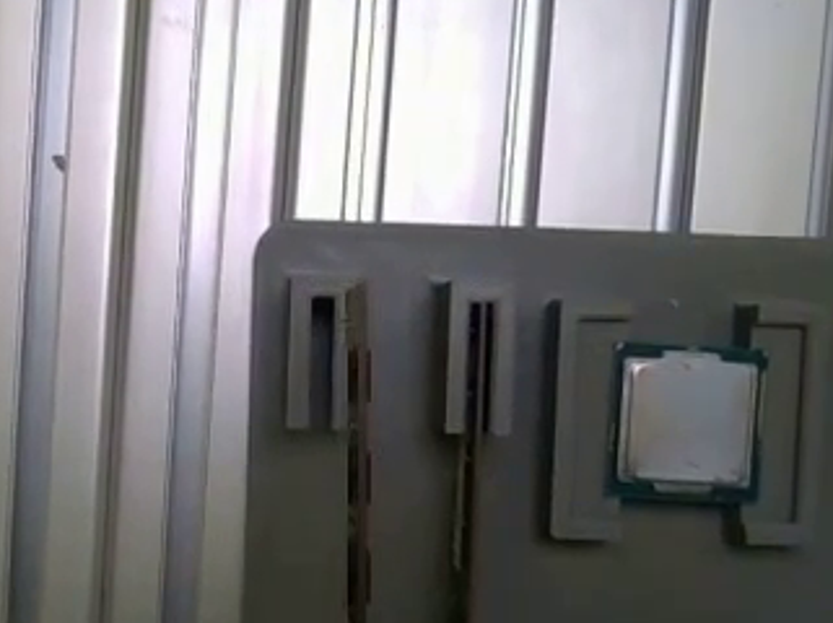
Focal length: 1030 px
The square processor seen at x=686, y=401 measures 3.4 cm across.
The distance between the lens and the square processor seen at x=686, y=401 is 24.1 cm.
